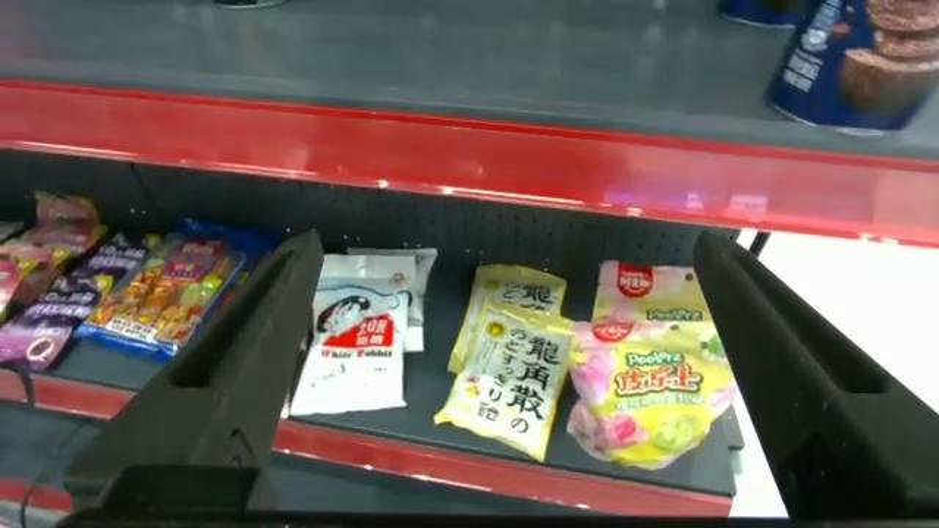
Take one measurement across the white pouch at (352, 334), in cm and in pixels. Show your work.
Real span ≈ 21.1 cm
Edges: (347, 411), (359, 256)
Apparent span = sqrt((359 - 347)^2 + (411 - 256)^2) = 155 px
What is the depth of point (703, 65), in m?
0.29
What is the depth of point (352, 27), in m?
0.35
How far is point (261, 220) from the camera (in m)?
0.78
